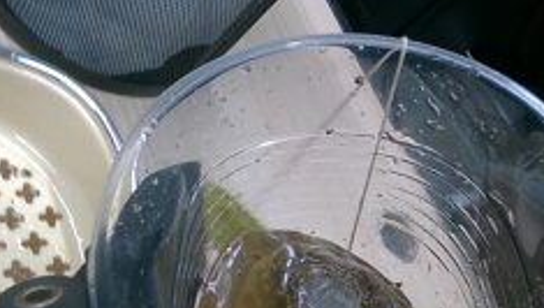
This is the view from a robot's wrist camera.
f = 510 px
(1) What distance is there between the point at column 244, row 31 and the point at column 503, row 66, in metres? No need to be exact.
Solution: 2.23
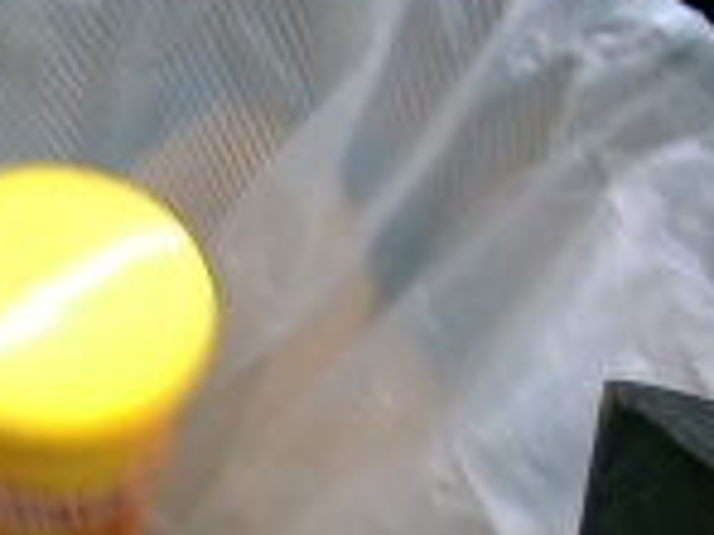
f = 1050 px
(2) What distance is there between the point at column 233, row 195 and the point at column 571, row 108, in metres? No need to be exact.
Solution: 0.08
